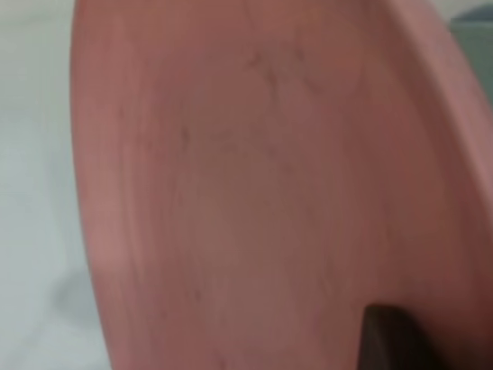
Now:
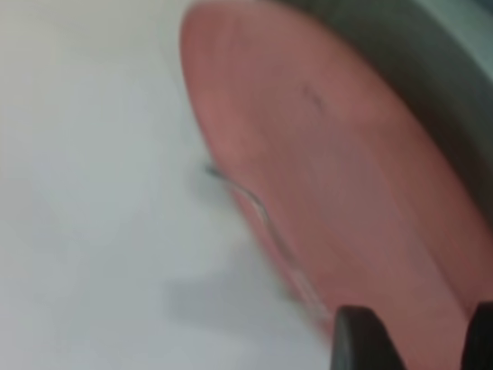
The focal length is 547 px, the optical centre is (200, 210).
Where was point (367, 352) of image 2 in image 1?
on the gripper
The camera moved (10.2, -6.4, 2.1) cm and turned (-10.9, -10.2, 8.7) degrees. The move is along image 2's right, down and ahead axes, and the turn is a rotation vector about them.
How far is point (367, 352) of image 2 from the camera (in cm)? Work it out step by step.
In image 1: it moves with the camera, so can't triangulate
Depth by eye ~ 10.2 cm
